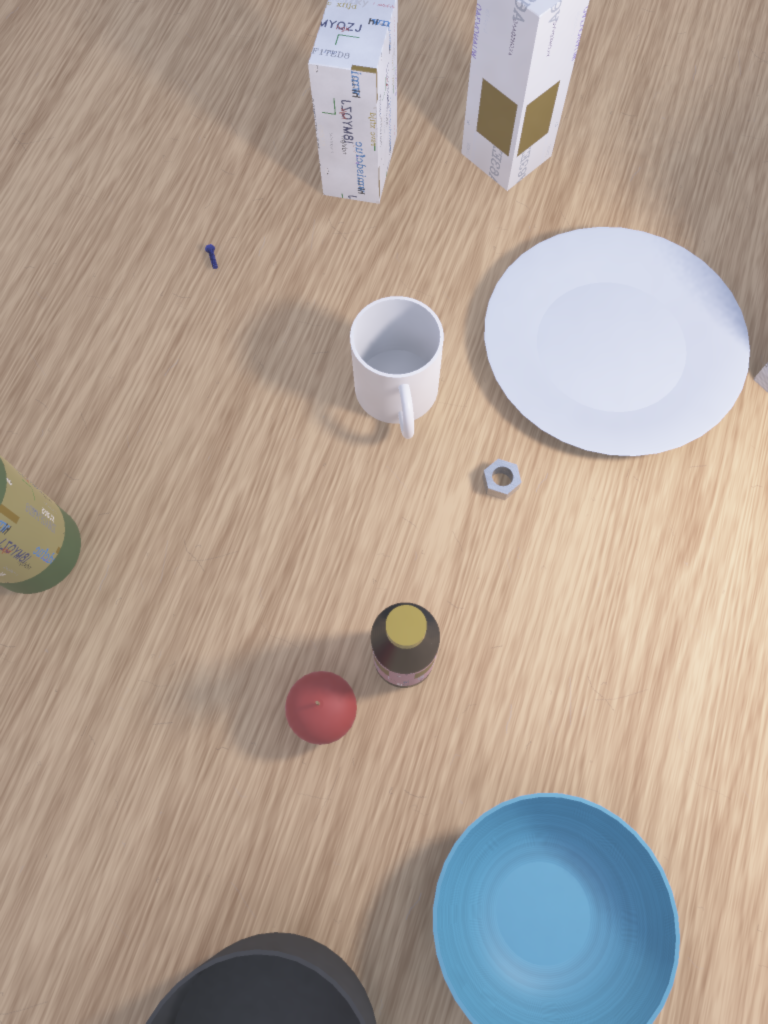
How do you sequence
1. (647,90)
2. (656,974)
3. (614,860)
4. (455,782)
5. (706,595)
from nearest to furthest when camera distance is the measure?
(656,974)
(614,860)
(455,782)
(706,595)
(647,90)

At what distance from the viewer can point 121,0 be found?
0.997m

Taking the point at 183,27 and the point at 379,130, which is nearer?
the point at 379,130

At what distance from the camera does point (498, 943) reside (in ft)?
2.096

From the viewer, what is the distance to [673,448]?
2.497ft

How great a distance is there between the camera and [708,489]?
77.1 cm

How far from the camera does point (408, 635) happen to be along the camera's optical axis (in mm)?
584

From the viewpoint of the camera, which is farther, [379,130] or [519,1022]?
[379,130]

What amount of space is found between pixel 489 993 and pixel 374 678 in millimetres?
257

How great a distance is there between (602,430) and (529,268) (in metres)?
0.193

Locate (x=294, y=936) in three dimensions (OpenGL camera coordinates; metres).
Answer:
(-0.071, -0.335, -0.635)

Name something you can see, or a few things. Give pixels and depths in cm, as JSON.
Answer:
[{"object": "bowl", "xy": [555, 917], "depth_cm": 64.6}, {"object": "mug", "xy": [396, 350], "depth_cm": 82.2}]

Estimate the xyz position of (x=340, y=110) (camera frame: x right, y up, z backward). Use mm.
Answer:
(-42, 388, -776)

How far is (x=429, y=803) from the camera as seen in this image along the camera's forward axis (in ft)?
2.229

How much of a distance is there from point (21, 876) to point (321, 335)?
1.851 ft

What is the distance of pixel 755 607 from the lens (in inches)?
28.83

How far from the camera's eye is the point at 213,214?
887mm

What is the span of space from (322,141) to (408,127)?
154 mm
